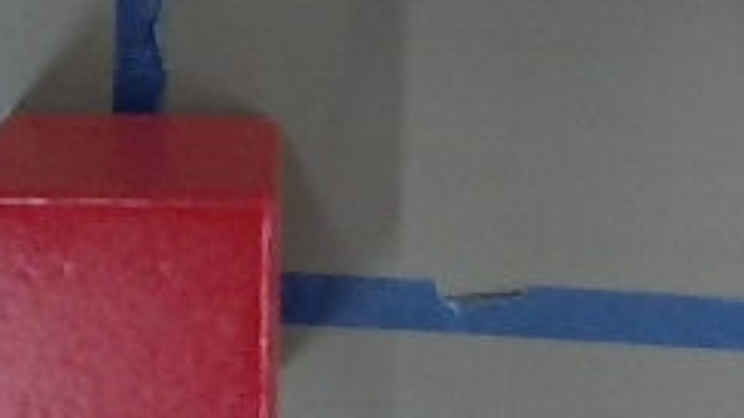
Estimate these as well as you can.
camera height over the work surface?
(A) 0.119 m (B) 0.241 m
B
